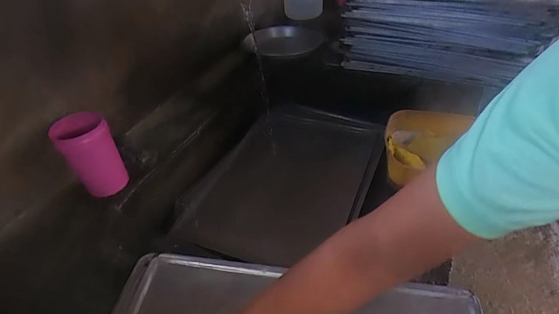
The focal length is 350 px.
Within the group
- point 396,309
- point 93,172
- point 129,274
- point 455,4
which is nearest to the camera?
point 396,309

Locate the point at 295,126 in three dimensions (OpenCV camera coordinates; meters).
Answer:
(0.044, -0.086, 0.972)

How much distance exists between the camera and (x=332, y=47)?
958 mm

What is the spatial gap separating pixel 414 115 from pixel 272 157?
1.485 ft

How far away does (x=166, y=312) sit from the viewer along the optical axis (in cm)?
46.0

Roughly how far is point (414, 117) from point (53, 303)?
26.38 inches

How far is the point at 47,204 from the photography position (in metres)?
0.64

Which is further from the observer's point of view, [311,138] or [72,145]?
[311,138]

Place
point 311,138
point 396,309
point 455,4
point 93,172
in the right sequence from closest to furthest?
1. point 396,309
2. point 93,172
3. point 455,4
4. point 311,138

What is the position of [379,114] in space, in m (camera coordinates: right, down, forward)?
(0.261, -0.111, 0.902)

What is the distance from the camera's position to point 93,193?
0.64 m

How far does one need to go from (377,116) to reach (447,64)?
200 millimetres

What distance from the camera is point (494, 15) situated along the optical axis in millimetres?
762

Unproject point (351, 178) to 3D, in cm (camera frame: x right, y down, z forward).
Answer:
(21.9, 6.4, 104.9)

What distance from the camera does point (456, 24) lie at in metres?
0.79

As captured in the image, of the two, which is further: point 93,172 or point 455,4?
point 455,4

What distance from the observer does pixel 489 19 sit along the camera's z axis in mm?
764

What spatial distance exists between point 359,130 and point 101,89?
2.035ft

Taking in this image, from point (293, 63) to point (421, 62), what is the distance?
32.4cm

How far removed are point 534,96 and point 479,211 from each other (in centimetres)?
7.8

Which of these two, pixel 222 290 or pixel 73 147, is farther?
pixel 73 147

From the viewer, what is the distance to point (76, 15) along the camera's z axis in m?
0.65

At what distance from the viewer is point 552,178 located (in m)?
0.19
